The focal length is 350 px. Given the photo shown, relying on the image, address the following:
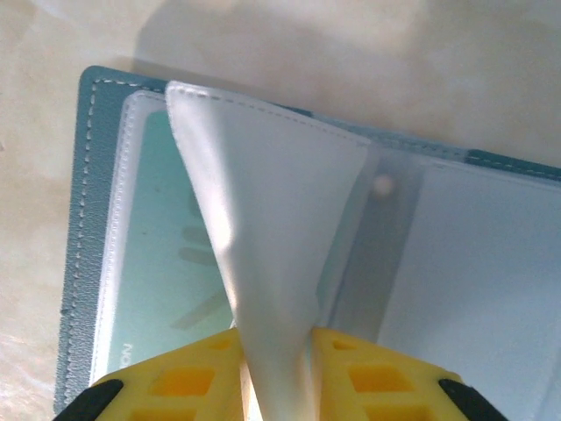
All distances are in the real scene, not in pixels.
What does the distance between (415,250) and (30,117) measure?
0.373 feet

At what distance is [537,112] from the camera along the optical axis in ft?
0.309

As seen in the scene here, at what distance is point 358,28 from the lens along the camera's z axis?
90 mm

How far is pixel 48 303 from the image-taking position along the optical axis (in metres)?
0.102

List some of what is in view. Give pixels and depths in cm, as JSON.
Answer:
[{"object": "card holder", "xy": [264, 220], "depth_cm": 8.8}]

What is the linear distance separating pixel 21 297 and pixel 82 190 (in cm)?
3.9

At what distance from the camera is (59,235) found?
0.325 feet

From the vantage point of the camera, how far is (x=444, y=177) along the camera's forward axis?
0.096 meters

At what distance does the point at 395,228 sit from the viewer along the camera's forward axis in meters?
0.098

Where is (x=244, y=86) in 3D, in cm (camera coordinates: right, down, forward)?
(-1.0, -3.4, 9.3)

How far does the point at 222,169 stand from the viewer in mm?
85

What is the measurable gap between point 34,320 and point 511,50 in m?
0.156

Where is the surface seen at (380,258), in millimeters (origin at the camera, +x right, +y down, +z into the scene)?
(29, 13, 100)

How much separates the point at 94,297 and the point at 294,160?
7.2 centimetres

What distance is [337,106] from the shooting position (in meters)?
0.094
